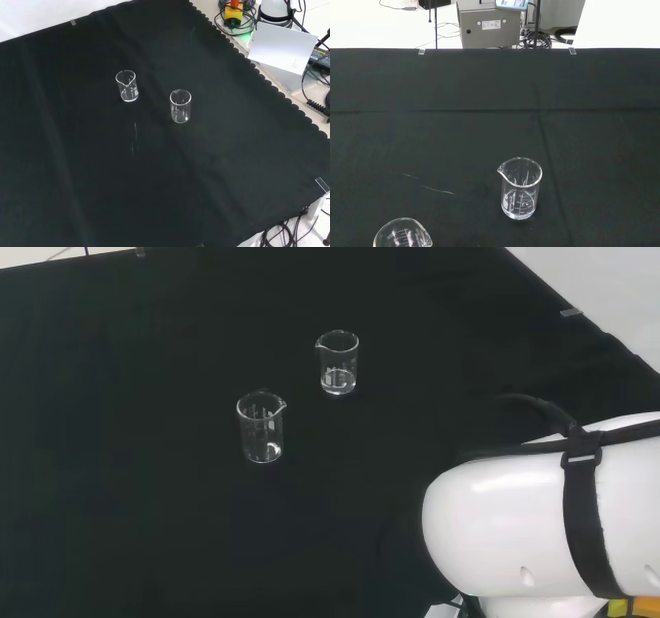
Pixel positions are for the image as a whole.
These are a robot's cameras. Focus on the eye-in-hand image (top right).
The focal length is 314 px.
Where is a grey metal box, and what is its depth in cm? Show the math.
Position in the image: (487, 23)
Opposite edges: (459, 24), (520, 24)
Apparent span = 520 - 459 = 61 px
Physical span: about 41.3 cm
Distance = focal length * physical span / apparent span = 314 * 41.3 / 61 = 212.6 cm
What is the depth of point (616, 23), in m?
1.32
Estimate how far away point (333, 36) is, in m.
2.51
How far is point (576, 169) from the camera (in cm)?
65.5
